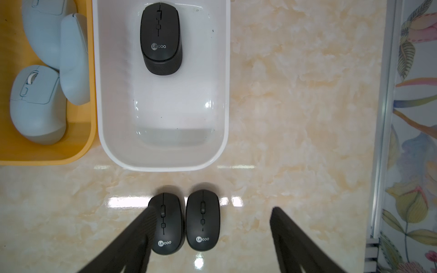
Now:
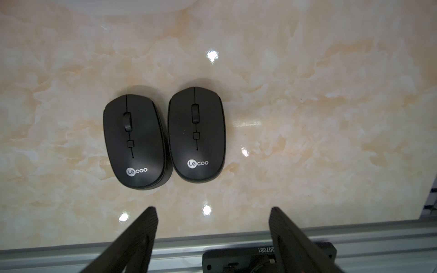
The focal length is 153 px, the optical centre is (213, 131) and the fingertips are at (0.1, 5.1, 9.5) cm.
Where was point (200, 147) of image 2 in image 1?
[204, 229]
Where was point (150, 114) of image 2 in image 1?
[176, 206]
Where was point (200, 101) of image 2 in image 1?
[206, 200]
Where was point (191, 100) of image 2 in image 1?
[201, 199]
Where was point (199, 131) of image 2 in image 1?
[204, 219]
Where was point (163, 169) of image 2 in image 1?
[180, 242]
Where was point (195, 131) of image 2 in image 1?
[202, 219]
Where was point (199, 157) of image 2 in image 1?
[203, 235]
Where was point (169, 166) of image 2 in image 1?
[183, 239]
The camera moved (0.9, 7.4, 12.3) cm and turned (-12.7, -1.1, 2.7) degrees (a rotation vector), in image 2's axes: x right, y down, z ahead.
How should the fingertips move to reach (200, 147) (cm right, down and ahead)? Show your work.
In image 1: (204, 229)
Lens distortion: small, but non-square pixels can throw off triangulation
Depth by eye ~ 14.6 cm
Right of the camera = (x - centre x) * depth / focal length = (200 - 213) * 14.6 / 153 = -1.2 cm
Down from the camera = (y - centre y) * depth / focal length = (147 - 131) * 14.6 / 153 = 1.5 cm
Offset = (right, down, depth) - fingertips = (-1.2, 1.5, 14.6) - (0.1, 5.1, 9.5) = (-1.3, -3.6, 5.1) cm
Between the fingers? no
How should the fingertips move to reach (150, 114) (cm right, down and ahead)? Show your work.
In image 1: (176, 206)
Lens distortion: small, but non-square pixels can throw off triangulation
Depth by eye ~ 14.7 cm
Right of the camera = (x - centre x) * depth / focal length = (150 - 213) * 14.7 / 153 = -6.1 cm
Down from the camera = (y - centre y) * depth / focal length = (114 - 131) * 14.7 / 153 = -1.6 cm
Offset = (right, down, depth) - fingertips = (-6.1, -1.6, 14.7) - (0.1, 5.1, 9.5) = (-6.2, -6.7, 5.2) cm
Between the fingers? no
